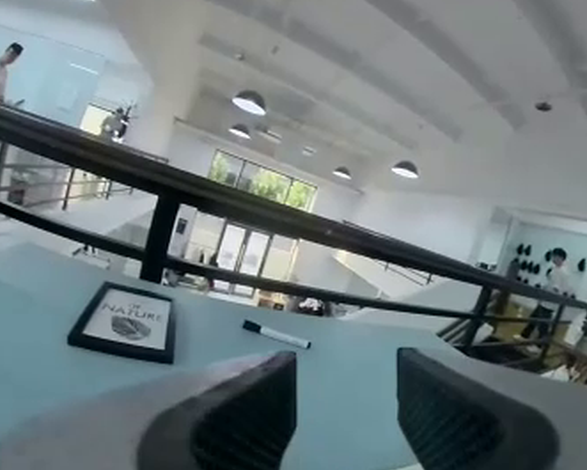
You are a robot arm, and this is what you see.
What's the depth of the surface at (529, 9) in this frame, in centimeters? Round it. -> 139 centimeters from the camera.
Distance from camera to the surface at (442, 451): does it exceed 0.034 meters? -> yes
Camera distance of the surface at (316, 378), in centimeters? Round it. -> 44 centimeters from the camera.
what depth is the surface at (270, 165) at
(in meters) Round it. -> Its depth is about 6.27 meters.
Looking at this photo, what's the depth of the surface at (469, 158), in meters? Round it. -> Roughly 4.41 meters.
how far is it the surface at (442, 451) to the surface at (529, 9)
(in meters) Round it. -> I'd say 3.33 meters.
